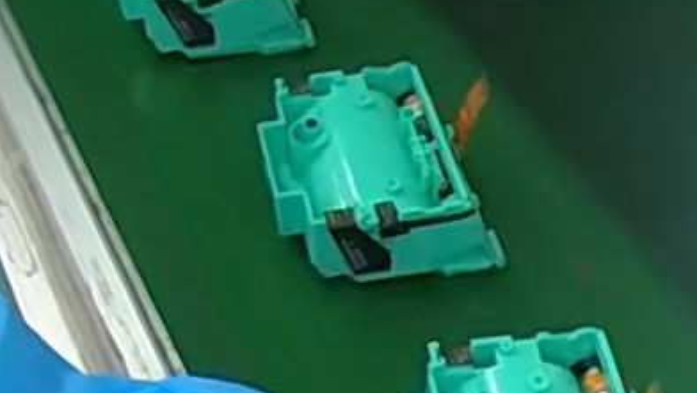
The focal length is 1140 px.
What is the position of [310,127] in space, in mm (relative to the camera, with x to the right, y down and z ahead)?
(-14, -25, 416)

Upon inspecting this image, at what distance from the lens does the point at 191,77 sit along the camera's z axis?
512 mm

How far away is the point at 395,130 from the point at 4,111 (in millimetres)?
176

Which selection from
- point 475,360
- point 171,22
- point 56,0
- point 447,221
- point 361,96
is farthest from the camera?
point 56,0

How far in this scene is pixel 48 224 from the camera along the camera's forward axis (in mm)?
429

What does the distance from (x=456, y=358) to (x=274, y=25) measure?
0.644 feet

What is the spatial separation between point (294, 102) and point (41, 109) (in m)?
0.12

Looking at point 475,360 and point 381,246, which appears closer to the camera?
point 475,360

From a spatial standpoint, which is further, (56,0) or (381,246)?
(56,0)

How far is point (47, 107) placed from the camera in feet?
1.58

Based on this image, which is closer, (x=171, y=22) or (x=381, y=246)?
(x=381, y=246)

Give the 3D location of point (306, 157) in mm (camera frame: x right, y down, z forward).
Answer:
(-15, -14, 417)

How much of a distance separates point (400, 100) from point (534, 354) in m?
0.13

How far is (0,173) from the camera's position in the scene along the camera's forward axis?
0.45 metres

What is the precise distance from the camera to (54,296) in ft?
1.35

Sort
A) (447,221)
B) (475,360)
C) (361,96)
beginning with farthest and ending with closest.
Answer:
(361,96)
(447,221)
(475,360)

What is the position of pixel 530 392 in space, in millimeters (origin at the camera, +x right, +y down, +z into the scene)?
(53, 57, 336)

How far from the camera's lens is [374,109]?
16.61 inches

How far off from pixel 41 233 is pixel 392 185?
0.443 feet

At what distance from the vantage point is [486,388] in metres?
0.34

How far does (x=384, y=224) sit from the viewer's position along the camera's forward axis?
38.3 cm

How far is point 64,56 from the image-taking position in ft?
1.97

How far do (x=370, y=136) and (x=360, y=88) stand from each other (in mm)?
23
